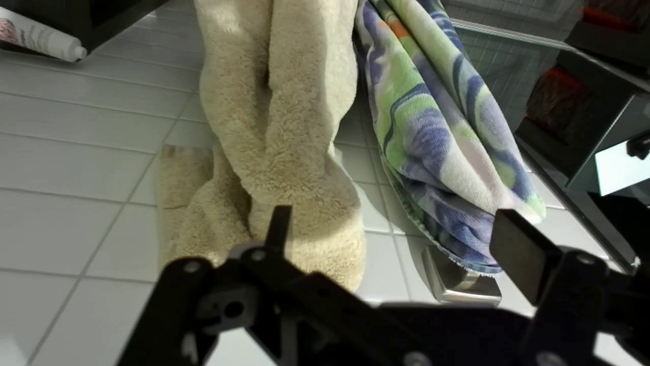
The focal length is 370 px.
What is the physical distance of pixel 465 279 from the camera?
0.921 feet

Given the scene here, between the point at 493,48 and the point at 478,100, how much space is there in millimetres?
1404

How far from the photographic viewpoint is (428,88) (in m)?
0.364

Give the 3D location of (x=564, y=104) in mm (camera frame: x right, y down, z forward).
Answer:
(927, -305, 1443)

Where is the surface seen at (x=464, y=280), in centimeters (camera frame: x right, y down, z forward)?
(10.5, 7.3, 28.1)

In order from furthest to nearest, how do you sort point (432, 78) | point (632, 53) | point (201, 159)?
point (632, 53)
point (432, 78)
point (201, 159)

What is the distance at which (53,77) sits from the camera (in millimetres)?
431

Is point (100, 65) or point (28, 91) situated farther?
point (100, 65)

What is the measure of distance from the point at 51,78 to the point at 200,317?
46.8cm

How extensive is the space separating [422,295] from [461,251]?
46mm

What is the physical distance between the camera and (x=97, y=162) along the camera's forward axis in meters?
0.329

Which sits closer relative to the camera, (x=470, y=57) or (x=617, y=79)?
(x=617, y=79)

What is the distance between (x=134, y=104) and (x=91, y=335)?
285 millimetres

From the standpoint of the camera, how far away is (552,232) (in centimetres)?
38.5

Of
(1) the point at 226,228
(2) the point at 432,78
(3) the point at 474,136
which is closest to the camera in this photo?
(1) the point at 226,228

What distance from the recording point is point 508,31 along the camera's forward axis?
1451mm

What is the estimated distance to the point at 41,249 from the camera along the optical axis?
0.249 metres

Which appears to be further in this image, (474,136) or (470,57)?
(470,57)

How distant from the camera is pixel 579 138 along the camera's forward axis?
1.343 meters

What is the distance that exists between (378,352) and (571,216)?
43.5 centimetres

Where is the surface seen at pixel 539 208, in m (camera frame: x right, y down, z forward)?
(0.138, 0.016, 0.241)

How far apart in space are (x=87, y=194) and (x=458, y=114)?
31.2 cm

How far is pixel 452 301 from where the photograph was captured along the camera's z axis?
0.277 meters
